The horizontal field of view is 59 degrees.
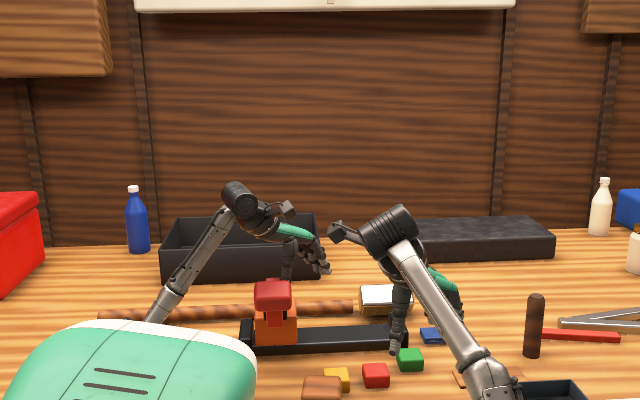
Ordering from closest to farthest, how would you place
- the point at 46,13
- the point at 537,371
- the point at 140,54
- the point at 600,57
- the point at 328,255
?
the point at 537,371 → the point at 328,255 → the point at 46,13 → the point at 140,54 → the point at 600,57

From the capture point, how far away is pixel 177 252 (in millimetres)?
1559

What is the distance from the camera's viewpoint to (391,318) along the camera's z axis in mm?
1286

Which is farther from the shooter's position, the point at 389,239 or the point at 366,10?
the point at 366,10

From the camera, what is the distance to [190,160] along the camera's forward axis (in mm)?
2870

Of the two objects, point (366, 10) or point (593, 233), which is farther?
point (366, 10)

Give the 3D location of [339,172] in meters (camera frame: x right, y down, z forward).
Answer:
(0.101, -0.143, 2.939)

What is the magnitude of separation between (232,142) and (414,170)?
0.952 m

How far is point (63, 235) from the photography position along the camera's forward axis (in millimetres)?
2933

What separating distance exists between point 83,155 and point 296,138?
1.067 meters

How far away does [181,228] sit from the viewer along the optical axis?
6.050ft

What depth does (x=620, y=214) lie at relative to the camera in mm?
2016

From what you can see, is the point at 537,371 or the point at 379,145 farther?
the point at 379,145

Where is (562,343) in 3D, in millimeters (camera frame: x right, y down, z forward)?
(543, 321, 1267)

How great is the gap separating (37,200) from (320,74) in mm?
1512

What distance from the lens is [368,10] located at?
2611mm

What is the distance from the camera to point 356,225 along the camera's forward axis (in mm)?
3026

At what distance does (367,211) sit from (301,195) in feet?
1.190

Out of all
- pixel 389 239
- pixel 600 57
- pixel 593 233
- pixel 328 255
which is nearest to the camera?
pixel 389 239

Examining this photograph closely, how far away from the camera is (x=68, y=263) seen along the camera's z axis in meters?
1.762

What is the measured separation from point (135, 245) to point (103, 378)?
1.385m

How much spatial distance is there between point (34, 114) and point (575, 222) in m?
2.866

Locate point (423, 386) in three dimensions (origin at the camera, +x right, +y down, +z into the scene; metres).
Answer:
(0.205, 0.369, 1.119)
